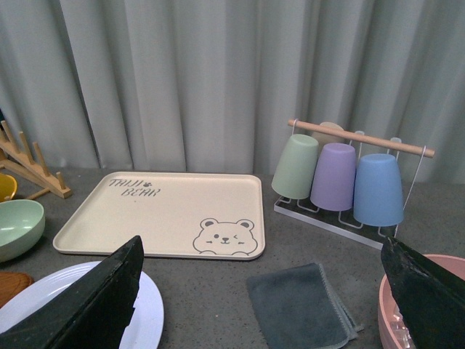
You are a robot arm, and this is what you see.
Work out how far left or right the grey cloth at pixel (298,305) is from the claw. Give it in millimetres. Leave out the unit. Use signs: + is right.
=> +82
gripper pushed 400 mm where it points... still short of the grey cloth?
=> No.
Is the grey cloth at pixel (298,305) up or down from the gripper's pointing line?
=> down
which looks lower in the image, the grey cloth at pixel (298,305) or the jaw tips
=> The grey cloth at pixel (298,305).
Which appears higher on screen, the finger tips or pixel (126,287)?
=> The finger tips.
